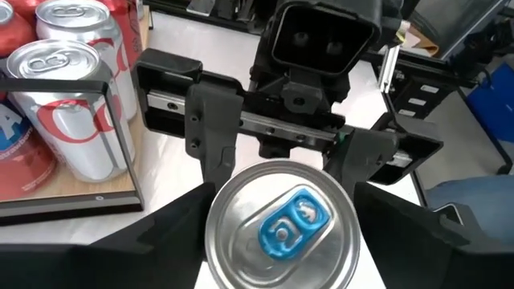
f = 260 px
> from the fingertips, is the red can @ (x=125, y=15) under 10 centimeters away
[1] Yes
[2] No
[2]
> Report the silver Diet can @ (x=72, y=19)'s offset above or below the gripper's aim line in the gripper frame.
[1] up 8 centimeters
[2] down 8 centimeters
[1]
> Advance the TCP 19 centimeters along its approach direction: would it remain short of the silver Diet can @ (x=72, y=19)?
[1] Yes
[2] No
[2]
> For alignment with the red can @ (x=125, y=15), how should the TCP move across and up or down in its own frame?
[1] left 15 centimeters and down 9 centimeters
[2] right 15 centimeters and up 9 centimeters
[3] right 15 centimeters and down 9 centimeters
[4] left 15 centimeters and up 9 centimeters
[4]
